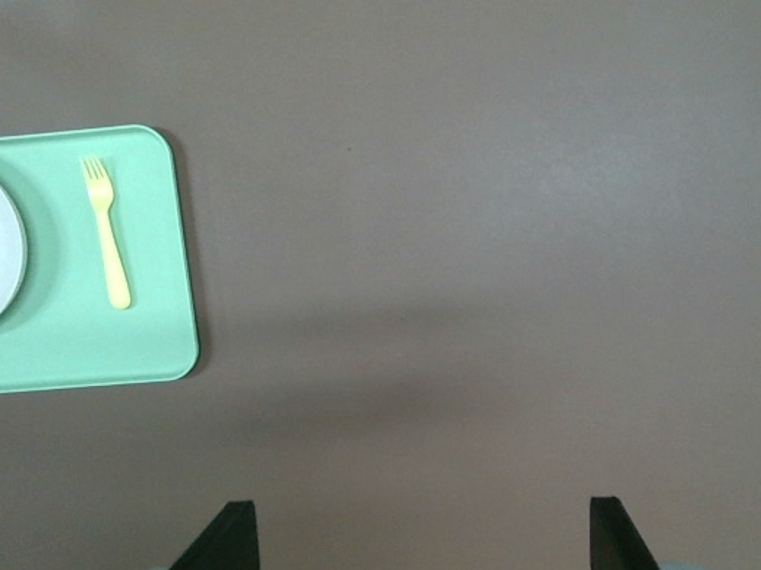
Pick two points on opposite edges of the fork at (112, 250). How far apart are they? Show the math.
True size ≈ 15.8 cm
Opposite edges: (94, 158), (124, 309)
Apparent size = √((124 − 94)² + (309 − 158)²) = 154 px
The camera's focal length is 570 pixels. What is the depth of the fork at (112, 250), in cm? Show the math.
Distance = focal length × true size / apparent size = 570 × 15.8 / 154 = 58.5 cm
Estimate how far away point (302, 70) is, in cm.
56.1
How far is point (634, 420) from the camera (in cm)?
59.0
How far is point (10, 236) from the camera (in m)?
0.581
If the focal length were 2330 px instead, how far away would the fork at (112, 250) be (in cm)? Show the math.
Distance = focal length × true size / apparent size = 2330 × 15.8 / 154 = 239.1 cm
